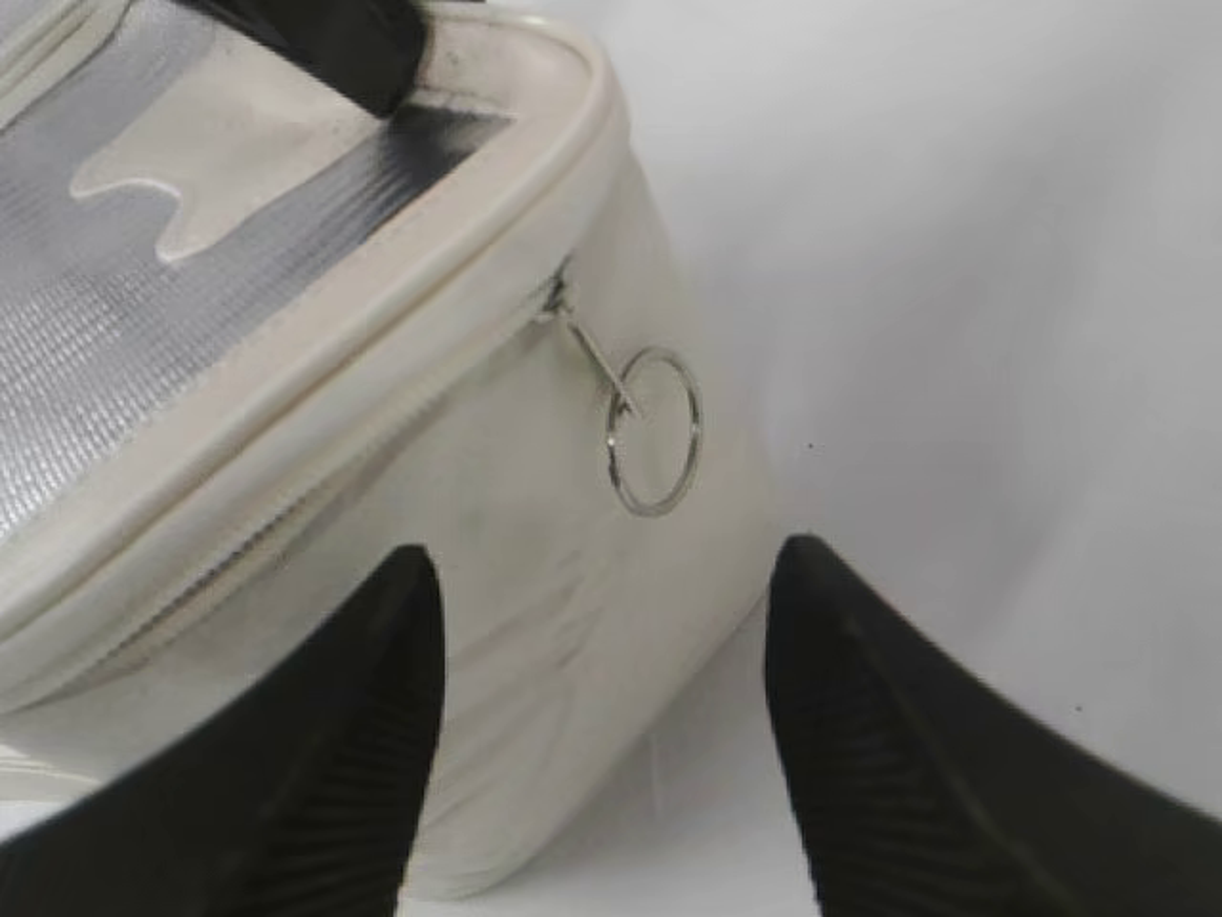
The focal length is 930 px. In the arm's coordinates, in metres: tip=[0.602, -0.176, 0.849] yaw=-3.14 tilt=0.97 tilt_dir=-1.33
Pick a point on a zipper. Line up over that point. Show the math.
Zipper: at (335, 488)
Spot straight below the gripper: (757, 761)
Error right in the image ≈ -0.033 m
Error up in the image ≈ 0.017 m
Image right, in the arm's axes = (cos(yaw), sin(yaw)) = (cos(-3.14), sin(-3.14)) = (-1.000, -0.002)
Image up, in the arm's axes = (-sin(yaw), cos(yaw)) = (0.002, -1.000)
Move = error right * image right + error up * image up = -0.033 * (-1.000, -0.002) + 0.017 * (0.002, -1.000) = (0.033, -0.017) m
Target = tip + move = (0.602, -0.176) + (0.033, -0.017) = (0.635, -0.193) m
Length of the move = sqrt(0.033^2 + (-0.017)^2) = 0.037 m
Already lined up (within 0.02 m)? 0.037 >= 0.02, so no
